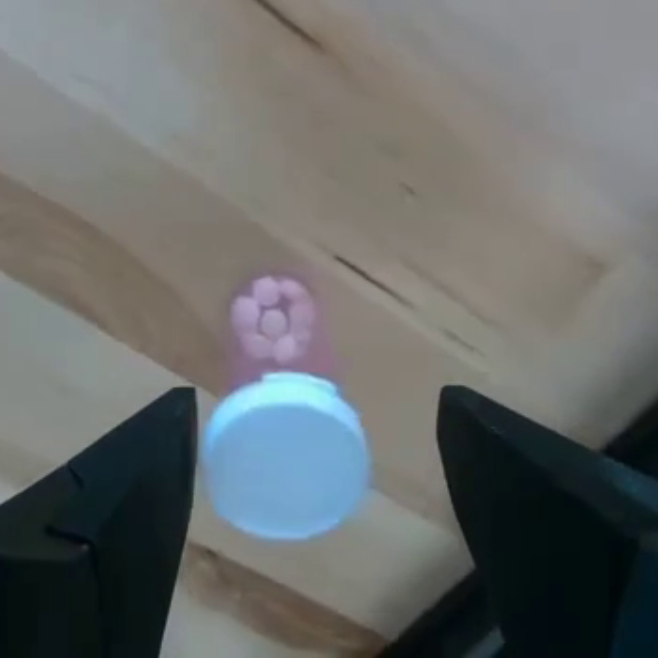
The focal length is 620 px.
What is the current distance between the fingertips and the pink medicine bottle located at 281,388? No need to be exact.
~1 centimeter
